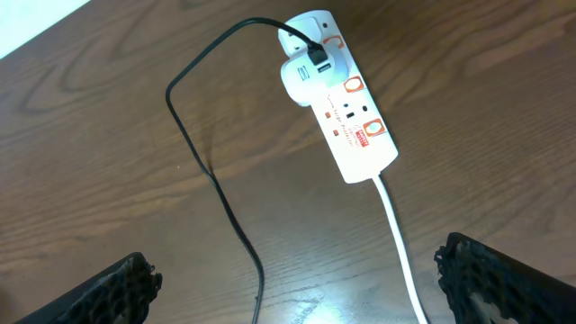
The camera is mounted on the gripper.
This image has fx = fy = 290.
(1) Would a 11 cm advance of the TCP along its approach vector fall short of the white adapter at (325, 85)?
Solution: yes
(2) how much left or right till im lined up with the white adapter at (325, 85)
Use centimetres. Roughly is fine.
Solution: right: 4 cm
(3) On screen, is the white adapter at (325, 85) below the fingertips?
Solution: no
